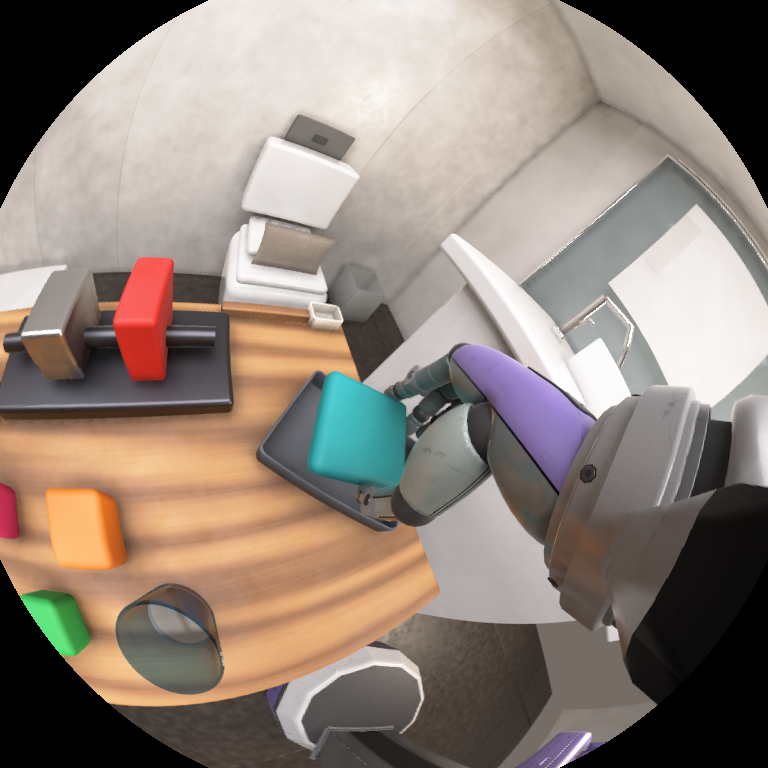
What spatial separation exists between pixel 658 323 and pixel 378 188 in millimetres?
1578

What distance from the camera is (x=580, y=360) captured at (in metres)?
0.454

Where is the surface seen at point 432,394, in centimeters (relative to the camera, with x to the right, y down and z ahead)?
(3.5, 0.8, 18.0)

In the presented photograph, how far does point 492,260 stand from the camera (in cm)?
137.9

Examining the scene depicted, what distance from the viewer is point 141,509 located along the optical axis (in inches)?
4.92

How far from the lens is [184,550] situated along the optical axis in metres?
0.133

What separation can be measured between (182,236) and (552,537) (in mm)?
1597

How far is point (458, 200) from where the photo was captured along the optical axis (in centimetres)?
131.3

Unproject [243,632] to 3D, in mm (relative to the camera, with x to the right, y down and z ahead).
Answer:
(-120, 212, 117)

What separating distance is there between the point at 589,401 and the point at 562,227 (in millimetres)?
1220

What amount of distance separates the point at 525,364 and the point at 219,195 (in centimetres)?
141.4

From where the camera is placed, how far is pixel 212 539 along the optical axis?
6.06 inches

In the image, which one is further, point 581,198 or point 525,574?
point 581,198

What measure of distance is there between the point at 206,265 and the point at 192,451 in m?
1.468

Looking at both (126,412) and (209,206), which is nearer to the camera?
(126,412)

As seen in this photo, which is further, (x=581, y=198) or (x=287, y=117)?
(x=581, y=198)

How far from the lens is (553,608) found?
0.955 feet

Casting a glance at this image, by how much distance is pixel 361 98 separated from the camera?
0.603 meters

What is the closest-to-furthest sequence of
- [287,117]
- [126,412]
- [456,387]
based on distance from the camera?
1. [456,387]
2. [126,412]
3. [287,117]

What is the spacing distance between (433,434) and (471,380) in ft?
0.087

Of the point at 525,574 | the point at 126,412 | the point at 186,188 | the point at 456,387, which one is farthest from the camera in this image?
the point at 186,188

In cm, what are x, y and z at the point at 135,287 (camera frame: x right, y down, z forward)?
(-18.5, -7.2, 11.5)

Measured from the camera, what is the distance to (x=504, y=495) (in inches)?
2.44
